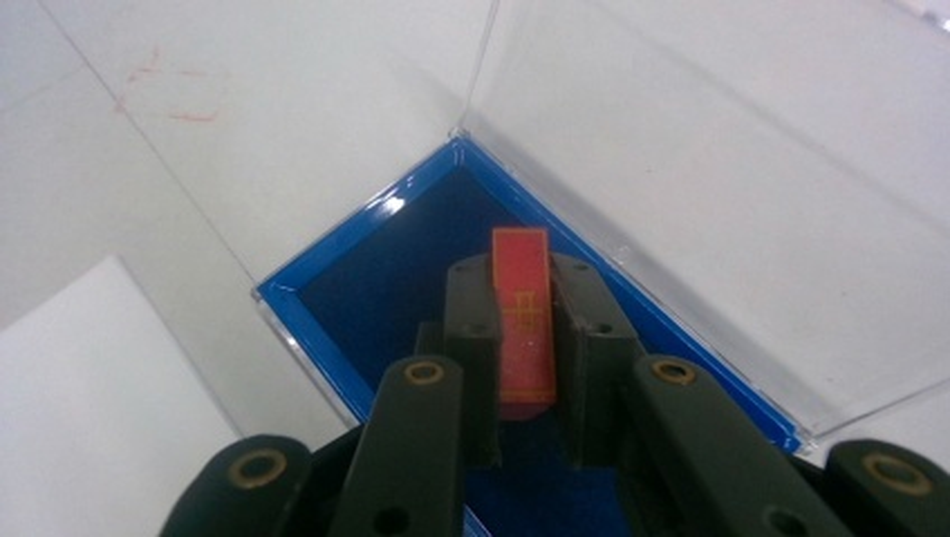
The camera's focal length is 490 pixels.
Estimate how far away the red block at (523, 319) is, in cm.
9.6
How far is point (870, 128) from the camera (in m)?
0.18
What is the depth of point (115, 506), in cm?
13.7
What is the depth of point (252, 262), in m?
0.17
